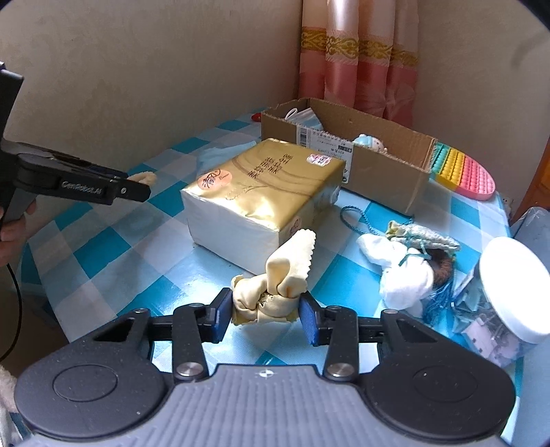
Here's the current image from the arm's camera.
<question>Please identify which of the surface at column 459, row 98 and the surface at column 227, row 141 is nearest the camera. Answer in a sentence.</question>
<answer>That would be the surface at column 227, row 141.</answer>
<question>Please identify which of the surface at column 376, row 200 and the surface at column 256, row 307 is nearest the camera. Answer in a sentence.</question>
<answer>That would be the surface at column 256, row 307.</answer>
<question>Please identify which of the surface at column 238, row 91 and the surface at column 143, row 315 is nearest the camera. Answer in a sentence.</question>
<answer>That would be the surface at column 143, row 315.</answer>
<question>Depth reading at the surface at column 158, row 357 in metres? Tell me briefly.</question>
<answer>0.156m or so.</answer>
